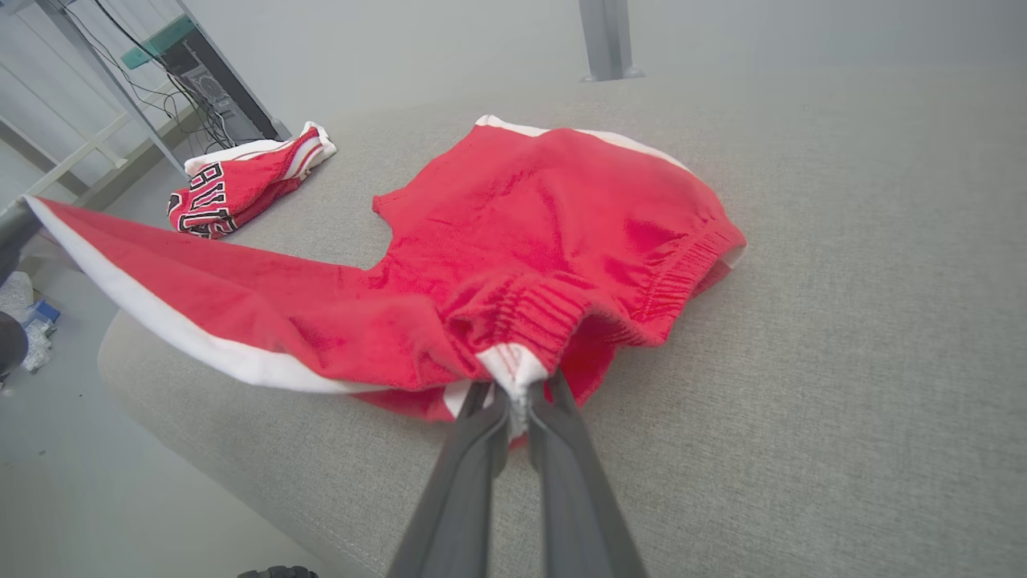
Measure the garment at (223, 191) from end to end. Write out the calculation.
True span: about 17.7 cm
Edge pixels: (168, 209), (321, 162)
Span in pixels = sqrt((321 - 168)^2 + (209 - 162)^2) = 160 px
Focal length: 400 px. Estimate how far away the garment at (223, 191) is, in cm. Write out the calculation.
Distance = focal length * true span / span in pixels = 400 * 17.7 / 160 = 44.2 cm
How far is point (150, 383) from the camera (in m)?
0.34
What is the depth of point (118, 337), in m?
0.40
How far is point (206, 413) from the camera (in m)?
0.29
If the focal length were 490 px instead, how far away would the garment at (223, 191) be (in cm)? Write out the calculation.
Distance = focal length * true span / span in pixels = 490 * 17.7 / 160 = 54.2 cm
